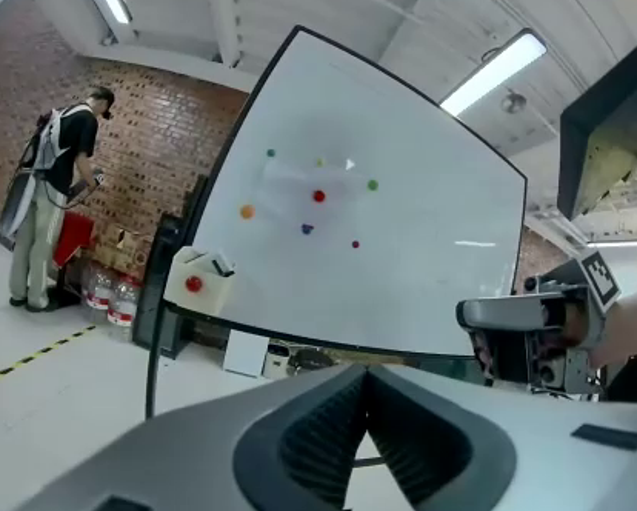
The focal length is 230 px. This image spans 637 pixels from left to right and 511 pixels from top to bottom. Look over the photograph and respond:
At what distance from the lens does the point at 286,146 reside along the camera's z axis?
607 mm

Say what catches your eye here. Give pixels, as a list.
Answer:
- brick wall (143, 140)

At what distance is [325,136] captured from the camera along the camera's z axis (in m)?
0.63

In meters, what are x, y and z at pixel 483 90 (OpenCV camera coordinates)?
(1.152, -1.222, 1.186)

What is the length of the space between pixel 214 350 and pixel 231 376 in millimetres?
442

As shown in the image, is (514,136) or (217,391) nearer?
(217,391)

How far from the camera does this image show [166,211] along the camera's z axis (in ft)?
6.67

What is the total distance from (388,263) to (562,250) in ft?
18.23

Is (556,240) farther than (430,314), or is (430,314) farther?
(556,240)

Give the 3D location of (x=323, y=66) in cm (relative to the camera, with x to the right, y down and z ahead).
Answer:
(-0.7, -60.2, 62.5)

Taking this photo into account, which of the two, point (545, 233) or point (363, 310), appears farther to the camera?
point (545, 233)

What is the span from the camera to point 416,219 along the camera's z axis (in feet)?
2.36

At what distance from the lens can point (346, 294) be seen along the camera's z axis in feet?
2.15

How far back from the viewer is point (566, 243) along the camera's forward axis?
3.21 metres

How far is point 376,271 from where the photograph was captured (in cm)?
68.2

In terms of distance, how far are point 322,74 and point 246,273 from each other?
63.7 cm

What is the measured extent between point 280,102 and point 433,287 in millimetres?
769

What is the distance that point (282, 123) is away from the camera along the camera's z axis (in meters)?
0.60
